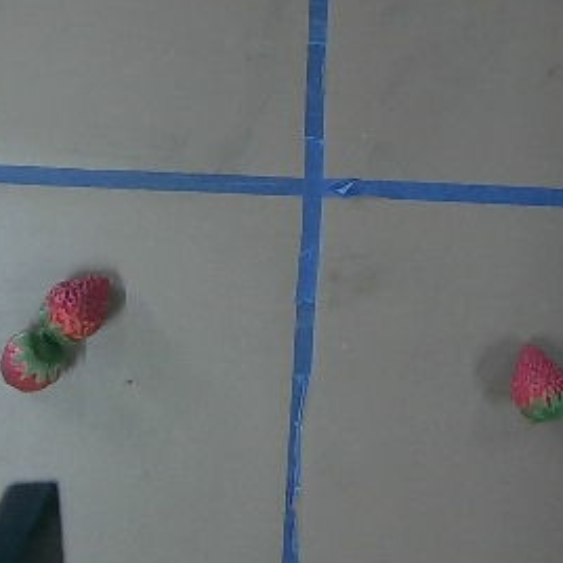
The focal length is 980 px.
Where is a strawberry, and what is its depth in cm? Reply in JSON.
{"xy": [543, 387], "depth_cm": 49.4}
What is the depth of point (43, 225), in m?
0.516
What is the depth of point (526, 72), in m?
0.512
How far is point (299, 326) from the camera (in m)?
0.517
